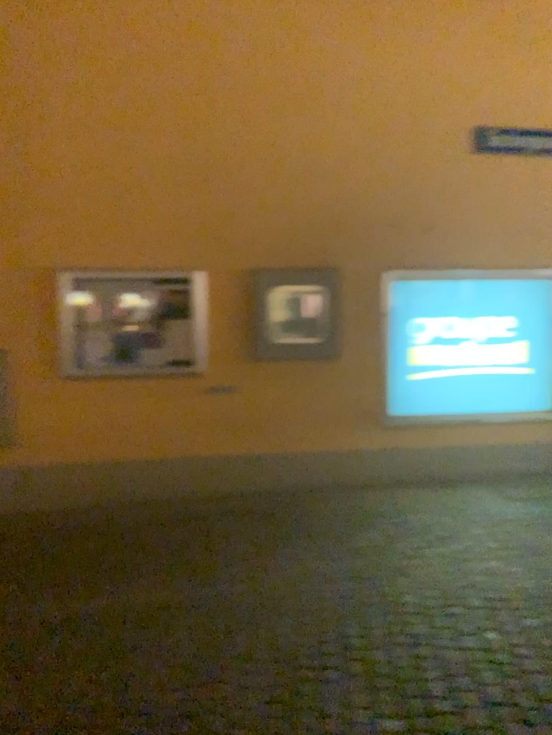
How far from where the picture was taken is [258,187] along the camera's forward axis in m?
4.75

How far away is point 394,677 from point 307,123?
3829 millimetres

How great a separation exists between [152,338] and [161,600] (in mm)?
2068

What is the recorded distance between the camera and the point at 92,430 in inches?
187

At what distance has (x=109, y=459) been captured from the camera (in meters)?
4.78

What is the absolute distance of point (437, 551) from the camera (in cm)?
377

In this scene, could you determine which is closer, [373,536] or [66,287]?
[373,536]

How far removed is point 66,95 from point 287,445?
310 cm

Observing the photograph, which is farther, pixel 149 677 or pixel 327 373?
pixel 327 373

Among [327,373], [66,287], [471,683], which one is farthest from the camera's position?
[327,373]

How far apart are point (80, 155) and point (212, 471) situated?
2580 millimetres

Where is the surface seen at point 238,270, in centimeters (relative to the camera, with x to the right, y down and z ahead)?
(-28, -69, 480)

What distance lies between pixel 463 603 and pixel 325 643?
797mm

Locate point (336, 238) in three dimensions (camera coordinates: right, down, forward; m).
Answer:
(0.48, -0.95, 4.89)

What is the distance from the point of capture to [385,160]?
4.88 meters

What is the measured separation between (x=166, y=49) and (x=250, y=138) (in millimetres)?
863

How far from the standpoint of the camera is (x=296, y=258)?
4848 millimetres

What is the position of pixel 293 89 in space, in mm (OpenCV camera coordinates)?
(140, -2053, 4715)

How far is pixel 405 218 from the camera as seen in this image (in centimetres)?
493

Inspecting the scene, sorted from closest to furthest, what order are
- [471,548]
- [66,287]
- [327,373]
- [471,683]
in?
[471,683] < [471,548] < [66,287] < [327,373]

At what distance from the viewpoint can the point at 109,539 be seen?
4.09 m

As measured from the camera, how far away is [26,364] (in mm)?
4621

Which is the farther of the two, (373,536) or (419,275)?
(419,275)
